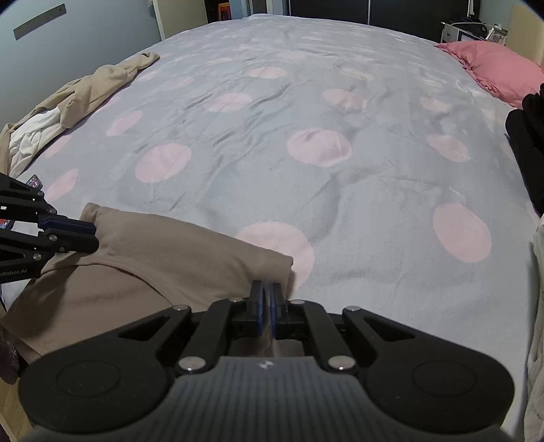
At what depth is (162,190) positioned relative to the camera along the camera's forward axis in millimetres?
248

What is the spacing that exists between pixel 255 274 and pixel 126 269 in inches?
3.57

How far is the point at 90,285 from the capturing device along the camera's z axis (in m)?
0.151

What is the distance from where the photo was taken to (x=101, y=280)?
0.154 m

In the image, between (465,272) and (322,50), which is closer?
(465,272)

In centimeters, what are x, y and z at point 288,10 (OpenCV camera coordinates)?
(18.7, -216.9, 182.8)

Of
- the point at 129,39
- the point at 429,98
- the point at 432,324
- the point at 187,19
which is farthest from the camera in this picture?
the point at 187,19

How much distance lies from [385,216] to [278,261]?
0.117 m

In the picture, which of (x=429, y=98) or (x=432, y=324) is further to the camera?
(x=429, y=98)

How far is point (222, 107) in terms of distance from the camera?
1.137 feet

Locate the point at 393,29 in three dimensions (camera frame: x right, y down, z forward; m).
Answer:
(1.107, -1.779, 1.528)

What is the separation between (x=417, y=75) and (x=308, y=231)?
54.4cm

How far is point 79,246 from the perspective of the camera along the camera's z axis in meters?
0.163

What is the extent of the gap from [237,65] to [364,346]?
590 millimetres

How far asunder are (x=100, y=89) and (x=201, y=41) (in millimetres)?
551

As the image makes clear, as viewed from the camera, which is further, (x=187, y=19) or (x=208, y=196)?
(x=187, y=19)

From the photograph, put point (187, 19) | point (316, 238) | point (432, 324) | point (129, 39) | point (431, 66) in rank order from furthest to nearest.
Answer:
1. point (187, 19)
2. point (129, 39)
3. point (431, 66)
4. point (316, 238)
5. point (432, 324)

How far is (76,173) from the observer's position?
293 millimetres

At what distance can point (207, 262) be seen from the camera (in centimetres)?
14.7

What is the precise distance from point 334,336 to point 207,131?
30.5 centimetres

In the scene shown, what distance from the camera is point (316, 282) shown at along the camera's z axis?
18.0 centimetres

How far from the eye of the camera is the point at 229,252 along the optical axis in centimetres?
14.9

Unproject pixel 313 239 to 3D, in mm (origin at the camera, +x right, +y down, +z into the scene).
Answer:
(35, 8, 202)
